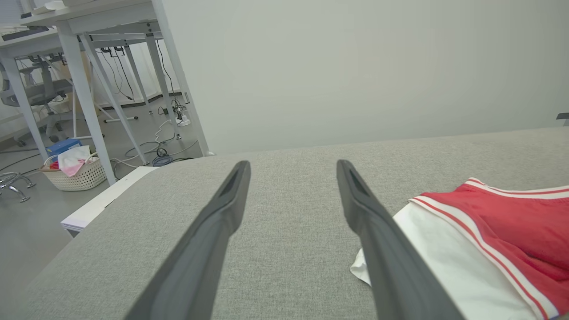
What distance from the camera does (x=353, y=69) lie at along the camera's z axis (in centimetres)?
59.7

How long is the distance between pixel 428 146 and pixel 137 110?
114.83 inches

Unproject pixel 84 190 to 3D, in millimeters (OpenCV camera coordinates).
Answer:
(-1109, 209, 1160)

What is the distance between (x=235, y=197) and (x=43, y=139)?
295.2 centimetres

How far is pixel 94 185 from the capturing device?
1.153 metres

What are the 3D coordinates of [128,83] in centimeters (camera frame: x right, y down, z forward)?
(-170.9, -76.4, 233.4)

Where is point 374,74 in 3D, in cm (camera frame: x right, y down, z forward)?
(25.4, -21.9, 60.0)

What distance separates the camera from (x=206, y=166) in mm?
449

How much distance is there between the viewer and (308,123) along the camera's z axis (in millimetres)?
689

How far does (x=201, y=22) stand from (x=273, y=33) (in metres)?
0.192

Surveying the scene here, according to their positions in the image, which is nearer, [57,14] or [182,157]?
[57,14]

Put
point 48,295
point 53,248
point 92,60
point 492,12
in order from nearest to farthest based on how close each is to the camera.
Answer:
point 48,295, point 492,12, point 53,248, point 92,60

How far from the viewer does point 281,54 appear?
23.26 inches

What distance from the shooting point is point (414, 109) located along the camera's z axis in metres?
0.641

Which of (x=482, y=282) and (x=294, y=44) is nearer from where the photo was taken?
(x=482, y=282)

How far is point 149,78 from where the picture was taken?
2.627 metres

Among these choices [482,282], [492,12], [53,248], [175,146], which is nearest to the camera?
[482,282]

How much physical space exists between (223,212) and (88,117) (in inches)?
45.75

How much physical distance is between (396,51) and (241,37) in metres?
0.415

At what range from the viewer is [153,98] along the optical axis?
2712 millimetres

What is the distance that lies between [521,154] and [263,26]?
598 mm

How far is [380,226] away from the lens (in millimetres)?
71

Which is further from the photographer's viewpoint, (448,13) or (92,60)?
(92,60)
